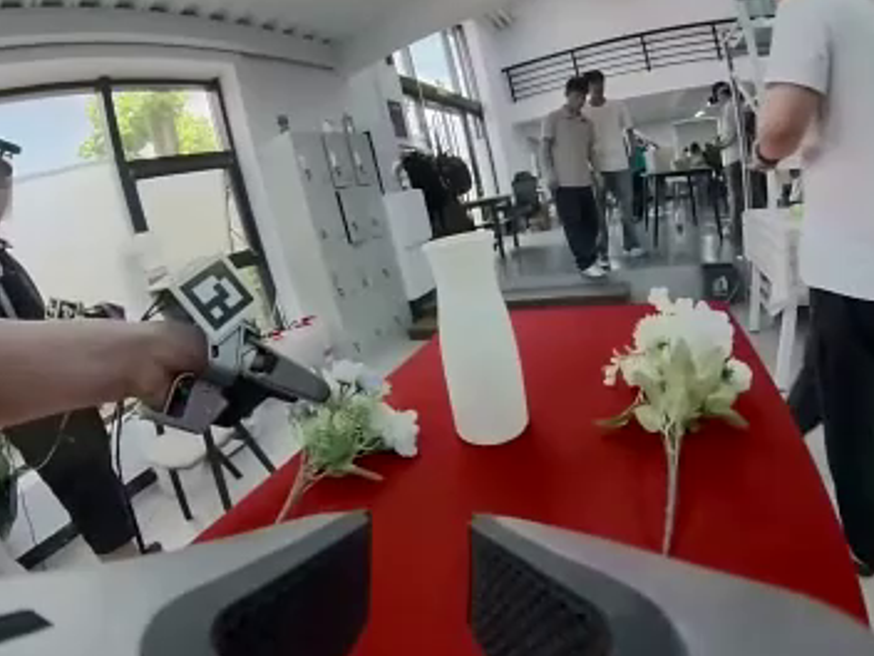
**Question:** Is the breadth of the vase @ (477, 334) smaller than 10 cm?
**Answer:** Yes.

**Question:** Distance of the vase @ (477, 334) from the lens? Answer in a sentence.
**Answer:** From where the picture was taken, the vase @ (477, 334) is about 39.3 cm away.

